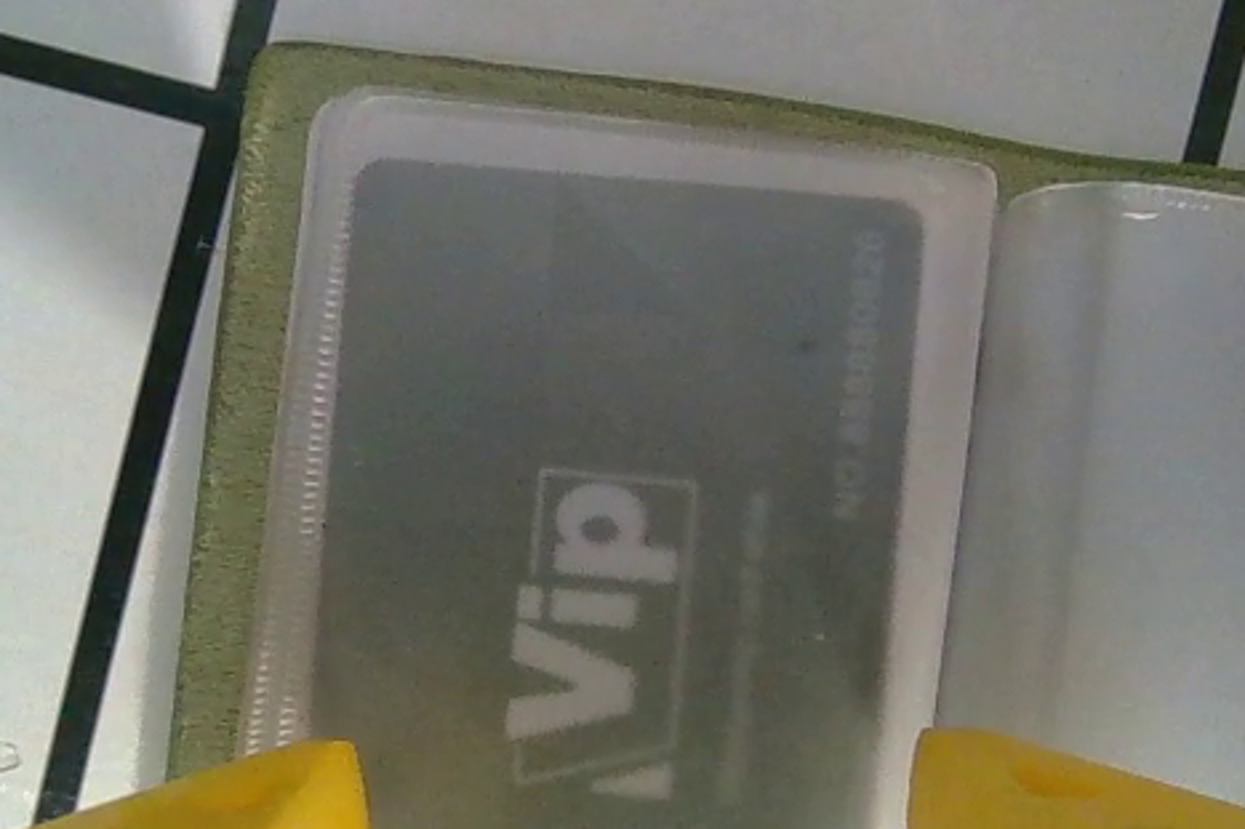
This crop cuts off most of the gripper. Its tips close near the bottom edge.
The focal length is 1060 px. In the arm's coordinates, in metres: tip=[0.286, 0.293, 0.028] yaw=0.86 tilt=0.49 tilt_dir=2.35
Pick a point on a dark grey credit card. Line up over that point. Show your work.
Dark grey credit card: pixel (619, 414)
Spot straight below the gripper: (629, 769)
Offset right in the picture: about 0.000 m
Offset up in the picture: about 0.033 m
Picture right, in the arm's axes = (cos(yaw), sin(yaw)) = (cos(0.86), sin(0.86)) = (0.652, 0.758)
Picture up, in the arm's axes = (-sin(yaw), cos(yaw)) = (-0.758, 0.652)
Move = offset right * picture right + offset up * picture up = 0.000 * (0.652, 0.758) + 0.033 * (-0.758, 0.652) = (-0.025, 0.022) m
New position = tip + move = (0.286, 0.293) + (-0.025, 0.022) = (0.261, 0.315) m
Length of the move = sqrt((-0.025)^2 + 0.022^2) = 0.033 m
Lined up before the move (within 0.02 m)? 0.033 >= 0.02, so no
